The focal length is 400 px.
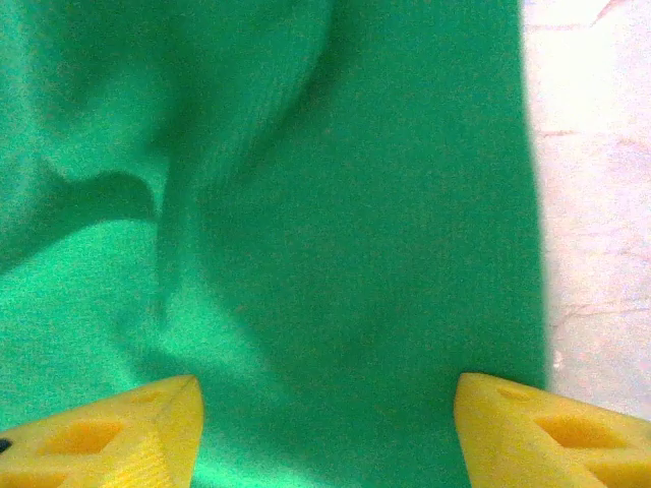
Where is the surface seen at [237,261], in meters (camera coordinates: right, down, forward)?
(-0.020, 0.004, 0.095)

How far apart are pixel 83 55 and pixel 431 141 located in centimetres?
7.8

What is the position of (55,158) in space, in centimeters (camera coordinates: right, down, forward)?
(-6.2, -2.1, 9.3)

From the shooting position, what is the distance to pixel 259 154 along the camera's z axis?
0.291ft

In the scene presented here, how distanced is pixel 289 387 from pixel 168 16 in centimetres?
9.0

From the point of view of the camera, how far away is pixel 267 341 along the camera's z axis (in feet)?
0.324

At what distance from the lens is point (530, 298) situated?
0.296ft

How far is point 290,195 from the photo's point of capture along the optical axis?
0.091 metres

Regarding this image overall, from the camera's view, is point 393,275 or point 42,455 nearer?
point 42,455

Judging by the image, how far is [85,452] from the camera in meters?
0.073

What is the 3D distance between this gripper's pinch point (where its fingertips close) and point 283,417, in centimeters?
2.0

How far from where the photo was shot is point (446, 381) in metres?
0.097

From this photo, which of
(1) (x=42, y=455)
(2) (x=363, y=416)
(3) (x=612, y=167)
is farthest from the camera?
(2) (x=363, y=416)

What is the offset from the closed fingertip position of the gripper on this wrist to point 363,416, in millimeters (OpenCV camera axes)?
(10, 9, 10)

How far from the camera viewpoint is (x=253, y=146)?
0.287 feet

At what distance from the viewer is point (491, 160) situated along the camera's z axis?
3.38 inches

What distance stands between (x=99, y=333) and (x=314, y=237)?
0.065 metres

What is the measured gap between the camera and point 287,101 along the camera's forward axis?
3.32 inches

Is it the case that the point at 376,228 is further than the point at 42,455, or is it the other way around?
the point at 376,228

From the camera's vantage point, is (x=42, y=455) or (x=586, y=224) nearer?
(x=42, y=455)

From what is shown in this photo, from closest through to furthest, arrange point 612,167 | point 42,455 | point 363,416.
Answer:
1. point 42,455
2. point 612,167
3. point 363,416

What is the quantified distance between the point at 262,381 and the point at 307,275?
3.2 centimetres

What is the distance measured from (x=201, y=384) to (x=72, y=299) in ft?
0.134

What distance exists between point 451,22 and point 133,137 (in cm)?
7.3

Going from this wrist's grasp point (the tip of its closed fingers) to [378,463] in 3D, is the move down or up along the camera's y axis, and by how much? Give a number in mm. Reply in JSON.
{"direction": "down", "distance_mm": 23}

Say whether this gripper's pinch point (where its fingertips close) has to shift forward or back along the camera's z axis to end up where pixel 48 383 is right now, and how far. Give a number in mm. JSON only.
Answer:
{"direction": "forward", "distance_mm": 20}

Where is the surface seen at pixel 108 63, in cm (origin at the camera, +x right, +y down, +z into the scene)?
(-4.7, -4.0, 8.7)
